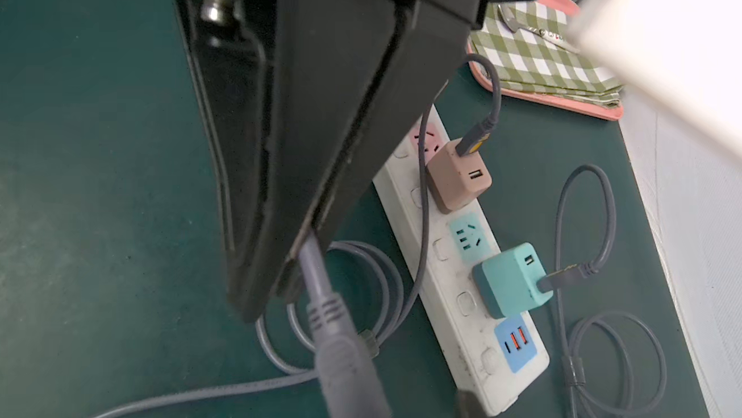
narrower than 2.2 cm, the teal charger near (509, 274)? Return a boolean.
false
